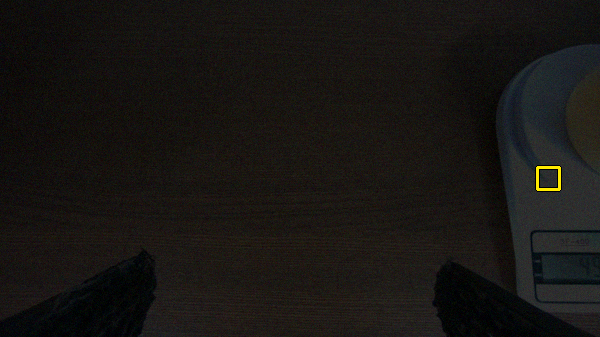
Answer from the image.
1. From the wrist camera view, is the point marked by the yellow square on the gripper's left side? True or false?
false
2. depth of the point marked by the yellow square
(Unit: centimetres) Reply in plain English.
From the lens, the point marked by the yellow square is about 24.1 cm away.
